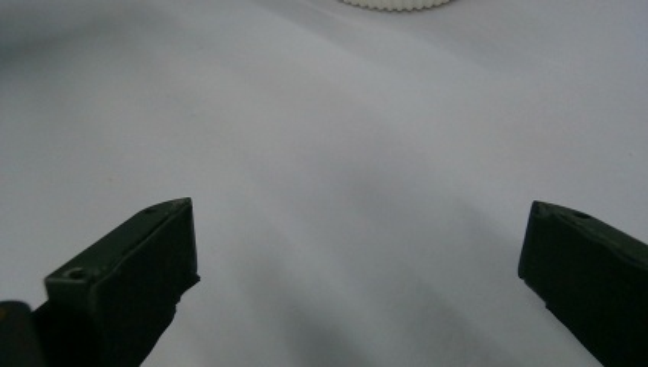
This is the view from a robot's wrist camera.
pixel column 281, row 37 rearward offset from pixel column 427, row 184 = 3.4 inches.
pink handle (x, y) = Pink handle not found.
